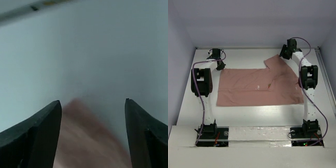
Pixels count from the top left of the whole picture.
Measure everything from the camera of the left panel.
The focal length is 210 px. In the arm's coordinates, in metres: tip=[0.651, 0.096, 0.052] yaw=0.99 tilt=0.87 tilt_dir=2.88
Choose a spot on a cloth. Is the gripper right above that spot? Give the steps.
Cloth: pixel (84, 159)
Going straight down, the gripper lands at: (100, 100)
Error right in the image: about -0.015 m
Error up in the image: about -0.050 m
Image right, in the arm's axes = (cos(yaw), sin(yaw)) = (cos(0.99), sin(0.99)) = (0.549, 0.836)
Image up, in the arm's axes = (-sin(yaw), cos(yaw)) = (-0.836, 0.549)
Move = error right * image right + error up * image up = -0.015 * (0.549, 0.836) + (-0.050) * (-0.836, 0.549) = (0.034, -0.040) m
New position = tip + move = (0.651, 0.096) + (0.034, -0.040) = (0.685, 0.056) m
Distance to move = sqrt(0.034^2 + (-0.040)^2) = 0.052 m
Lined up (within 0.02 m)? 0.052 >= 0.02, so no
